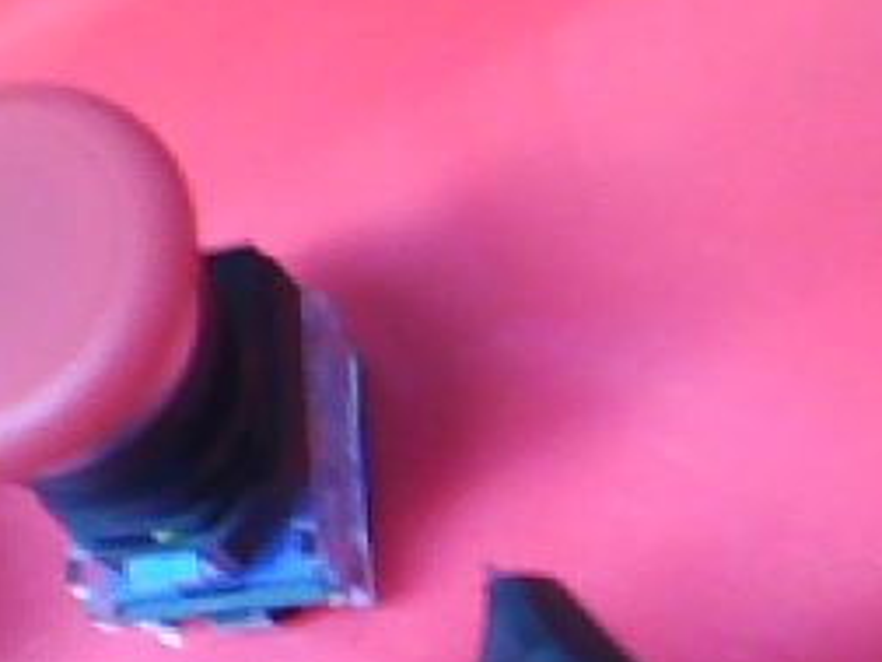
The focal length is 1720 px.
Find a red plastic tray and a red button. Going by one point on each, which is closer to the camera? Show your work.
Red plastic tray: pixel (757, 19), depth ≈ 22.2 cm
Red button: pixel (1, 292), depth ≈ 14.9 cm
Compare the depths: 14.9 < 22.2
Closer: red button
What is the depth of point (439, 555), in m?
0.21
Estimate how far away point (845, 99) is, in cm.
21.4
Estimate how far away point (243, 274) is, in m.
0.18
